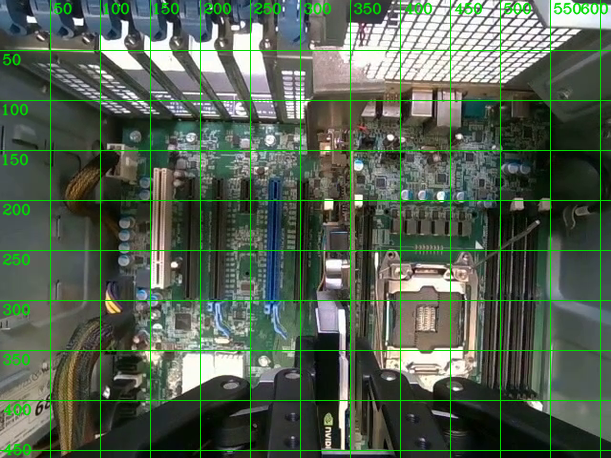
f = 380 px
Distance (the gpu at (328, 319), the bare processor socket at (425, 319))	15.8 centimeters
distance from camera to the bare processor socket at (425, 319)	28.1 centimeters
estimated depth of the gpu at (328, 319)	14.8 centimeters
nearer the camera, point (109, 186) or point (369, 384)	point (369, 384)
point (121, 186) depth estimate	27.5 centimeters
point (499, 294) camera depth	28.1 centimeters
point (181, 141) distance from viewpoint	27.7 centimeters
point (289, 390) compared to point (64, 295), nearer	point (289, 390)
